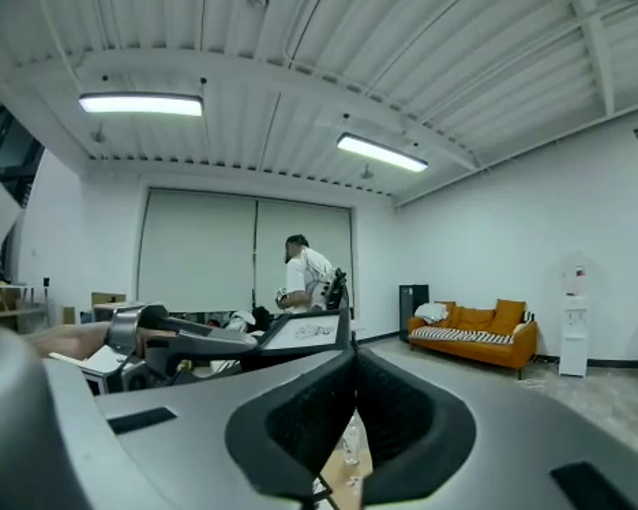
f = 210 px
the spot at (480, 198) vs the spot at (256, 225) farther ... The spot at (256, 225).
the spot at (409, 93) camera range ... 1.51 m.
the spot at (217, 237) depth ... 3.13 m.
